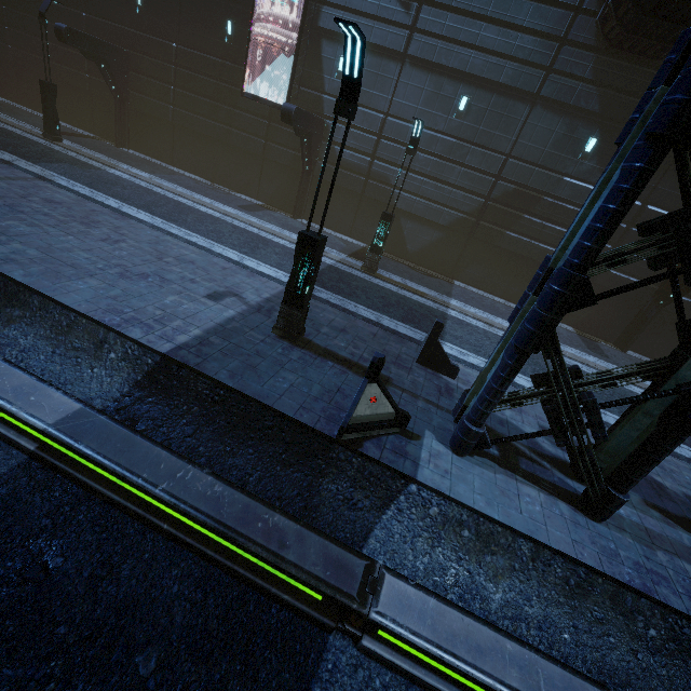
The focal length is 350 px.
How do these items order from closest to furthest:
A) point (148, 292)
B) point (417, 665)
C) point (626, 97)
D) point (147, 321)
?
point (417, 665)
point (147, 321)
point (148, 292)
point (626, 97)

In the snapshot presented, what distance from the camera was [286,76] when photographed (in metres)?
17.2

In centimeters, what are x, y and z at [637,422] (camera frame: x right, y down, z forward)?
(517, 137, 612)

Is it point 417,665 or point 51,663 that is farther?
point 417,665

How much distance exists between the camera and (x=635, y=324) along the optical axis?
16.2 m

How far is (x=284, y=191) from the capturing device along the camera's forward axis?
19562 millimetres

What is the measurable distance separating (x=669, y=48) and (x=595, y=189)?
40.8 feet

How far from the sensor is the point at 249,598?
455 cm

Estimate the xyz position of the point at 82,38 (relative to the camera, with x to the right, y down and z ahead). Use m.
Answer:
(-12.78, -14.93, 16.80)

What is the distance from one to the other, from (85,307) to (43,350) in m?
1.08

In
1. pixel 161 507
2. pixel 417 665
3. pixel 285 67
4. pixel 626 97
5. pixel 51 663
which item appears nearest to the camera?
pixel 51 663

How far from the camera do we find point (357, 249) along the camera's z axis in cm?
1755

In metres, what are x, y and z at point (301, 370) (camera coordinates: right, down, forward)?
(-0.92, 0.54, 7.30)

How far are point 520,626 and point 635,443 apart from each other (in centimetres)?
348

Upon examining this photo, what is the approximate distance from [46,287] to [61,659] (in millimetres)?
6431

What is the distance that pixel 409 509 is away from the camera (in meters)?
5.71

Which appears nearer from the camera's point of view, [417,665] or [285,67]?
[417,665]

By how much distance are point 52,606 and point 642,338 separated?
22.2m

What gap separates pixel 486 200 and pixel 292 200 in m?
10.4

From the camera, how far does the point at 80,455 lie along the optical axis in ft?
15.8

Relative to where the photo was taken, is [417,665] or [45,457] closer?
[417,665]

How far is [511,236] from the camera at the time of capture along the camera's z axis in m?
16.7

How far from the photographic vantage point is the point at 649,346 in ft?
55.3
